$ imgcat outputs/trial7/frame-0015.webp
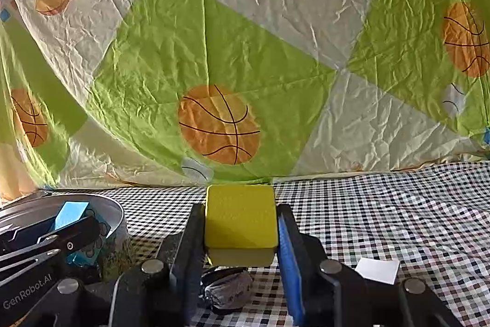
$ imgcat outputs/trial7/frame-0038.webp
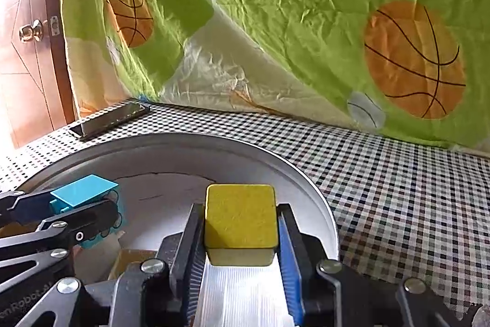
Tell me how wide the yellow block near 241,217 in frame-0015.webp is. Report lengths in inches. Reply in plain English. The real width of the yellow block near 241,217 in frame-0015.webp is roughly 1.1 in.
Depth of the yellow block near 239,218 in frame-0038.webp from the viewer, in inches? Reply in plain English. Looking through the camera, the yellow block near 239,218 in frame-0038.webp is about 4.2 in away.
